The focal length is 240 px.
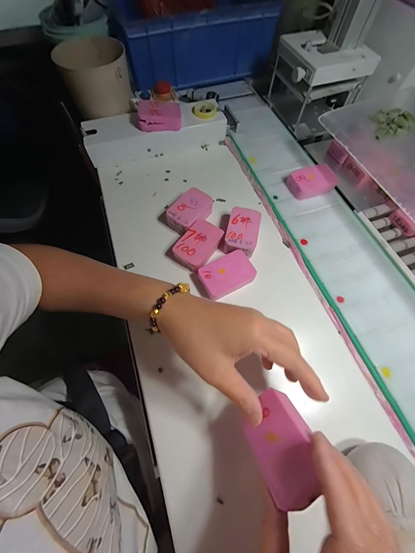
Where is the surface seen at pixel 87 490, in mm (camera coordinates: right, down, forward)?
(-93, 164, 190)

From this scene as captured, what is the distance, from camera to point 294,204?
38.8 cm

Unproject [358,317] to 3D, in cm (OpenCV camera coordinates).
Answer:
(19.7, 5.2, 31.2)

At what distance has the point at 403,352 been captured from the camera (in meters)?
0.294

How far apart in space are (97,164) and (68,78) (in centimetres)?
13.5

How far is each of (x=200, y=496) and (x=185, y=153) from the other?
50.6 cm

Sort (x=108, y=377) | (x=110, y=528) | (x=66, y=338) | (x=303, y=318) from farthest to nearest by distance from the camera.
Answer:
(x=66, y=338), (x=108, y=377), (x=303, y=318), (x=110, y=528)

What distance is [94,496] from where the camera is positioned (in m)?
0.193

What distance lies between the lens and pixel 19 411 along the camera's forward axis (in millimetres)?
181

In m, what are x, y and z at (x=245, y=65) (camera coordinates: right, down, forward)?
(0.089, -0.498, 0.528)

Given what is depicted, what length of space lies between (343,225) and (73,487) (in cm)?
43.6

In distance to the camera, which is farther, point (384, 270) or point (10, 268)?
point (384, 270)

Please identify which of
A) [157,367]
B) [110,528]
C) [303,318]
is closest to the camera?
[110,528]

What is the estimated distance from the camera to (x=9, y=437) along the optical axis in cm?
17.0

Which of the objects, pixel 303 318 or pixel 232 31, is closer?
pixel 303 318

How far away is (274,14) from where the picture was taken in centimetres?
45.8

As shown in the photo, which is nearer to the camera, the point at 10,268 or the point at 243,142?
the point at 10,268

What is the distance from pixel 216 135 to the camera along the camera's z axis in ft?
1.445

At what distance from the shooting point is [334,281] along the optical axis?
13.04 inches

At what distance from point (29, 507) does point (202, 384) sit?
0.166 m

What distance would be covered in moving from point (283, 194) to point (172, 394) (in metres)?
0.345

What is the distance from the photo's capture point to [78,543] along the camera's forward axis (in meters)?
0.167

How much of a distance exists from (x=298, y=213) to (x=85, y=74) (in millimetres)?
398
